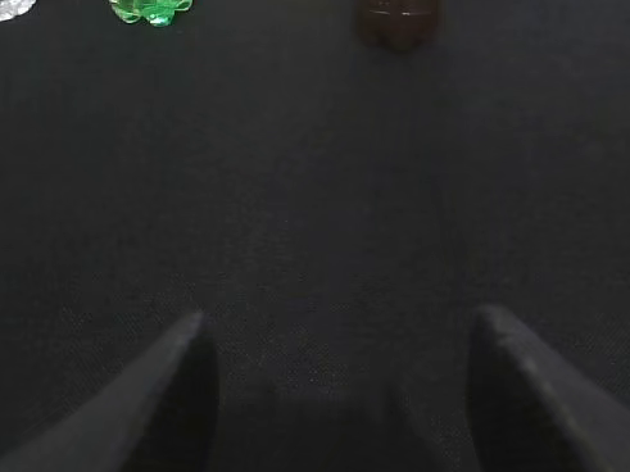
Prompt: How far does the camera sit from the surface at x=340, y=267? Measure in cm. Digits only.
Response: 31.3

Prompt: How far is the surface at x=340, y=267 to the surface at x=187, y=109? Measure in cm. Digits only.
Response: 14.4

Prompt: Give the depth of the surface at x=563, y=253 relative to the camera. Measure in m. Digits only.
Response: 0.309

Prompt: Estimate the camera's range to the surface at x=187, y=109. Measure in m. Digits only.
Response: 0.380

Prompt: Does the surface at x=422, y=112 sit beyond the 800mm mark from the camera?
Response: No

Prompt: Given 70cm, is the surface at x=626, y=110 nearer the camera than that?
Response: Yes

